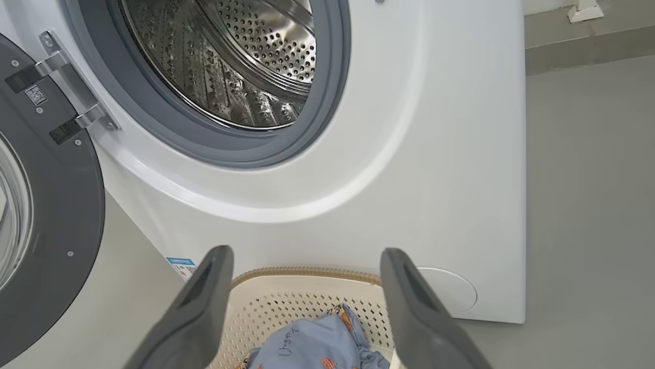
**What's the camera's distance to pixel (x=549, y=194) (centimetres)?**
64.5 cm.

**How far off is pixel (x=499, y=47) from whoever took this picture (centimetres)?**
28.2 cm.

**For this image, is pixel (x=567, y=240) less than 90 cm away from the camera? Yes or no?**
Yes.

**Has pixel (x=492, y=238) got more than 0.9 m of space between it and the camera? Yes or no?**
No.

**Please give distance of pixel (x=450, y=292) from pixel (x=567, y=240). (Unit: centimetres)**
22.7 cm.

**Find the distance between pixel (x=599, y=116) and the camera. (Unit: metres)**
0.764 m.

